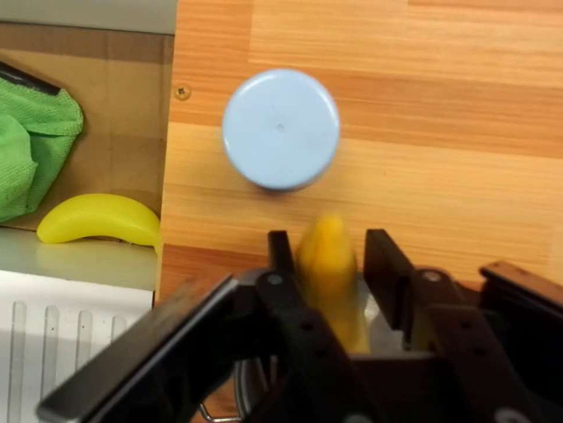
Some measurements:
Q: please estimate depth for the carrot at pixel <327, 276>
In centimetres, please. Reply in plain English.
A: In this image, the depth of the carrot at pixel <327, 276> is roughly 16.1 centimetres.
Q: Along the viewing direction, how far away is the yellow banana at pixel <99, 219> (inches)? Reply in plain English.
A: From where the picture was taken, the yellow banana at pixel <99, 219> is about 12.3 inches away.
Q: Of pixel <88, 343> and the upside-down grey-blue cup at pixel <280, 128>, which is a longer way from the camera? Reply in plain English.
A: For pixel <88, 343> versus the upside-down grey-blue cup at pixel <280, 128>, the deeper object is pixel <88, 343>.
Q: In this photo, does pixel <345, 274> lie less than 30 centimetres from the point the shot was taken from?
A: yes
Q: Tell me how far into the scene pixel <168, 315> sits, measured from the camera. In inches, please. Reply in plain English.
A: Relative to the camera, pixel <168, 315> sits at a depth of 4.1 inches.
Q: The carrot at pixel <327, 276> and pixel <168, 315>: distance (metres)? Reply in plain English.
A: From the carrot at pixel <327, 276> to pixel <168, 315> it is 0.072 metres.
